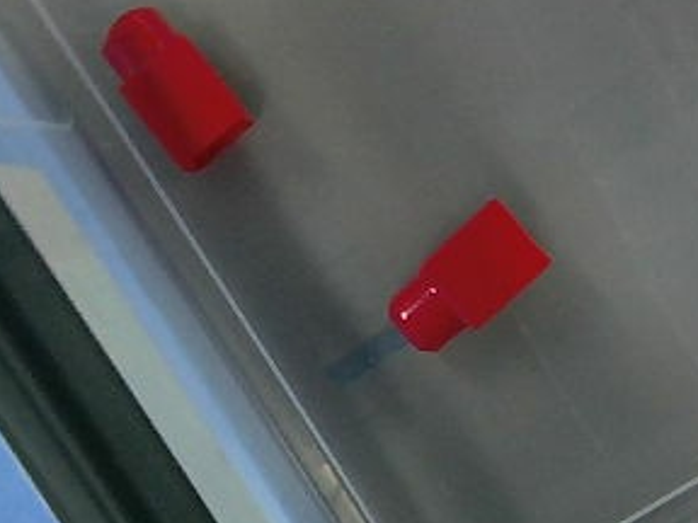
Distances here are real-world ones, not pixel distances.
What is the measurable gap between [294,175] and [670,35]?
152 millimetres

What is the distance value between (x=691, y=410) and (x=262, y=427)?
0.169m

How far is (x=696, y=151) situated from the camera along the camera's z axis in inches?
17.37

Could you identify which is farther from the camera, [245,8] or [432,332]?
[245,8]

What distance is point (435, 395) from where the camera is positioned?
44.5cm

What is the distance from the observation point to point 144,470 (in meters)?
0.284

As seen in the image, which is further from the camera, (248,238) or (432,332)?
(248,238)

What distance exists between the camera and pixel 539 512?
445mm

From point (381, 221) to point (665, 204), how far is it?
0.109m

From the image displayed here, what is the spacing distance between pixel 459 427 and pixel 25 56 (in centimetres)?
22.5

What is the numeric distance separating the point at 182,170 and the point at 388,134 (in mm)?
82

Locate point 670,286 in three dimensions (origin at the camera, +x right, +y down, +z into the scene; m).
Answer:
(0.125, 0.010, 0.442)

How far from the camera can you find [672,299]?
44.2cm

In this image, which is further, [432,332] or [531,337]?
[531,337]

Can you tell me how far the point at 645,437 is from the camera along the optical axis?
0.443 m

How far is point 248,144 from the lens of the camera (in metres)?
0.445

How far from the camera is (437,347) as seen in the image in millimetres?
421

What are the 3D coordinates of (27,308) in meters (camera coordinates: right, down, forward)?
(-0.082, 0.012, 0.284)

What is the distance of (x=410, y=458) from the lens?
44.6 centimetres

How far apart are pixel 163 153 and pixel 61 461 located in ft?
0.625

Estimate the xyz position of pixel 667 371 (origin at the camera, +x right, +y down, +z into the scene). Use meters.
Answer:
(0.125, 0.044, 0.443)
